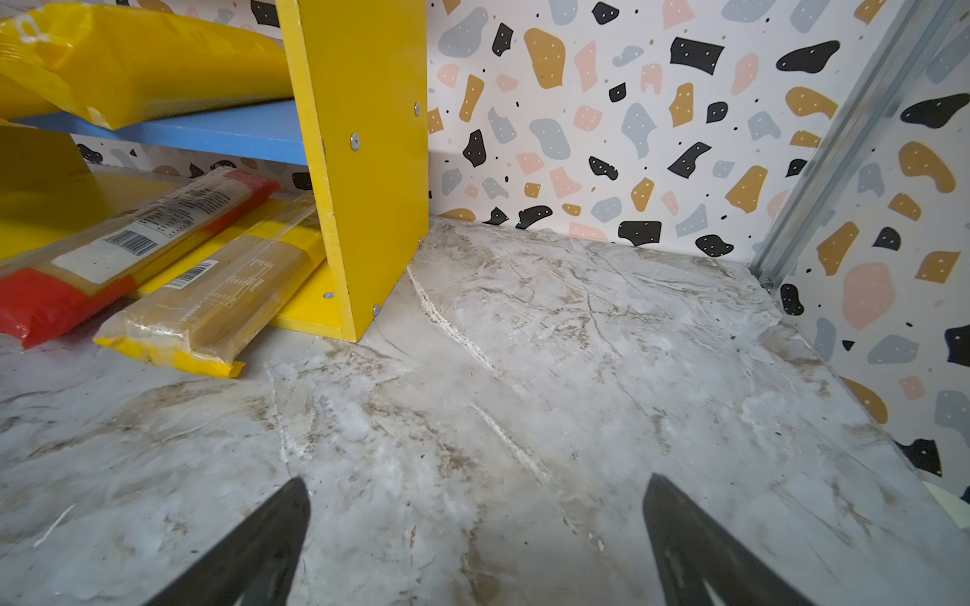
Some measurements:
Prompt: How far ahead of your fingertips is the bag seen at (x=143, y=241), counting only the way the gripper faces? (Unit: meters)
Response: around 0.234 meters

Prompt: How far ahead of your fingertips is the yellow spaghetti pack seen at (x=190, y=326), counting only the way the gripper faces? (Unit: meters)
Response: around 0.130 meters

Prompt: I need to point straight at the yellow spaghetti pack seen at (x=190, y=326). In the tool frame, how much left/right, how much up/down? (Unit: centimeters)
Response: left by 18.4 centimeters, then down by 2.7 centimeters

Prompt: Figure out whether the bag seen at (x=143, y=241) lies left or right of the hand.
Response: left

